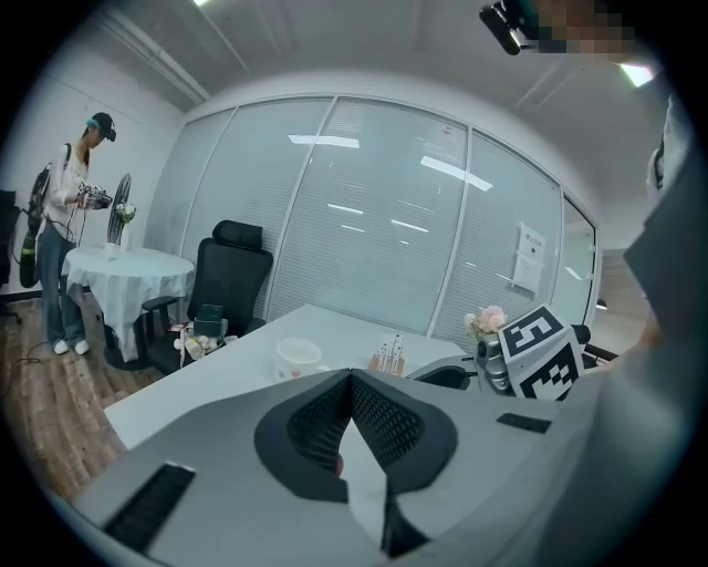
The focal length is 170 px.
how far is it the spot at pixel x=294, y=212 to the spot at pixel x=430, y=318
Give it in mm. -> 1143mm
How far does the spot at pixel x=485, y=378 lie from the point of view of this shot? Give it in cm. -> 13.0cm
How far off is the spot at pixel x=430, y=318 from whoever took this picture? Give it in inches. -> 39.9in
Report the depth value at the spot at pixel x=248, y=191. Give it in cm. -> 106.2cm
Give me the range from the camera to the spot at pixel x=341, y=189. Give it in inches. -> 39.7in
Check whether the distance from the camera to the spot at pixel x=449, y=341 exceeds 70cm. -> Yes
